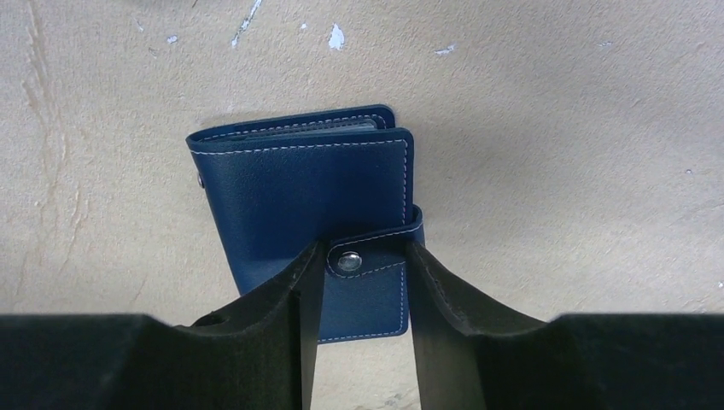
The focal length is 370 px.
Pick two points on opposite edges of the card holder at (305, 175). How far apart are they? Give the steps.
Real span ≈ 7.9 cm
Edges: (221, 241), (421, 215)
Span in pixels = √((421 − 221)² + (241 − 215)²) = 202 px
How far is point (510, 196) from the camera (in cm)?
15.6
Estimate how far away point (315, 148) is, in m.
0.126
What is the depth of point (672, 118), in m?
0.141
